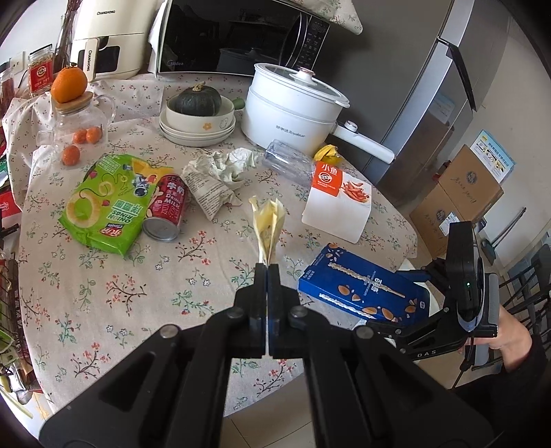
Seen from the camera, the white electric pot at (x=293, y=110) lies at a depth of 382 millimetres.
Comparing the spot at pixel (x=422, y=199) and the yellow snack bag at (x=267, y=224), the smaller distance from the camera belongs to the yellow snack bag at (x=267, y=224).
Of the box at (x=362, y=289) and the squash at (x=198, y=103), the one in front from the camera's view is the box.
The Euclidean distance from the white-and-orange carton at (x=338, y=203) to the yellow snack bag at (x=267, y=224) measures 247 millimetres.
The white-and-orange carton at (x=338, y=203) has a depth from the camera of 358 millimetres.
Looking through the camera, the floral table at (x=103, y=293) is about 187 millimetres away.
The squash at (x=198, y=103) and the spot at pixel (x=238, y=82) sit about 246 millimetres from each other.
